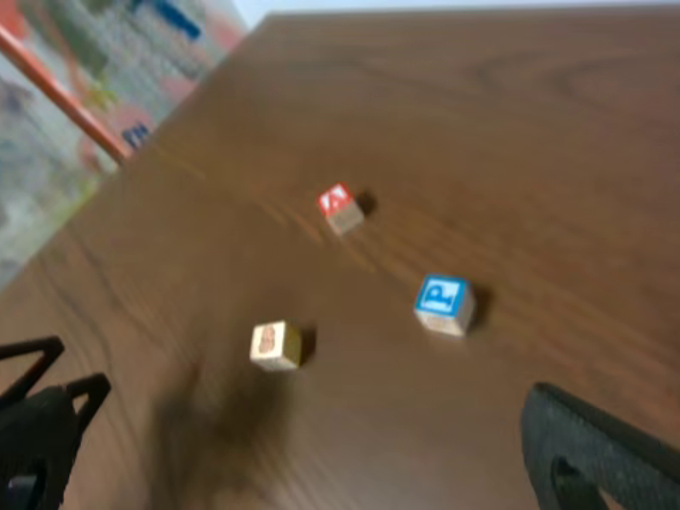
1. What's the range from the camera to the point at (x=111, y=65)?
around 0.962 metres
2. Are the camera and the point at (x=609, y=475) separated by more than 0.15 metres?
no
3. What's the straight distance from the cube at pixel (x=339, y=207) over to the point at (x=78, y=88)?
around 0.835 metres
